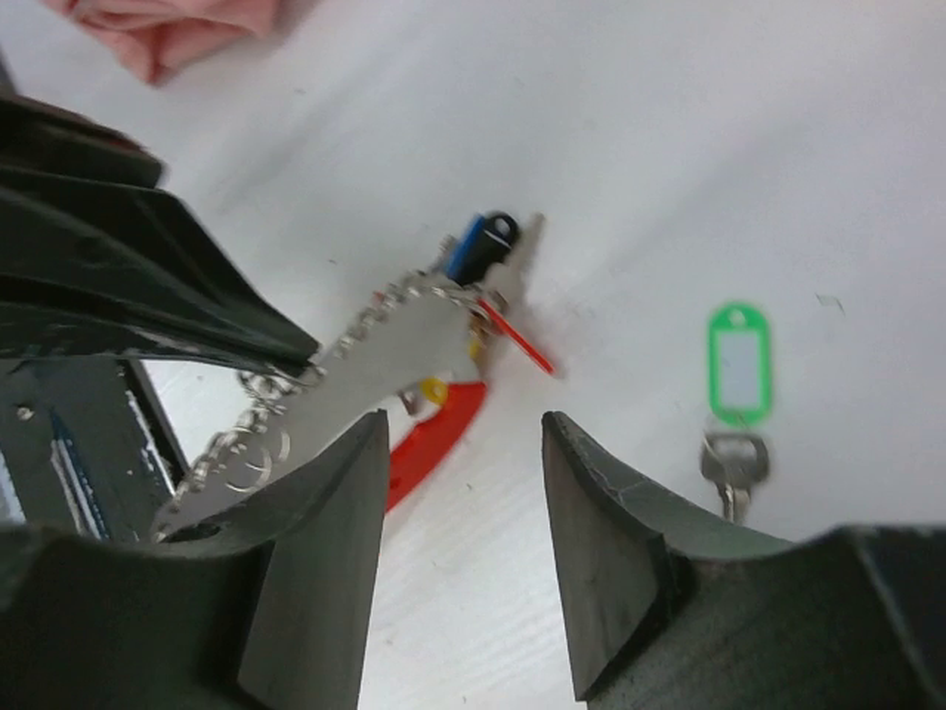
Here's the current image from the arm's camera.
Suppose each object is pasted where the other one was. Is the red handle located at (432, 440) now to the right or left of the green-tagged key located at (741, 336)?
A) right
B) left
A
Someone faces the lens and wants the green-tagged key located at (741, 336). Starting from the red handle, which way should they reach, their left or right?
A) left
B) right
A
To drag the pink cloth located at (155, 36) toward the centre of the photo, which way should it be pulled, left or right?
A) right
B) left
A
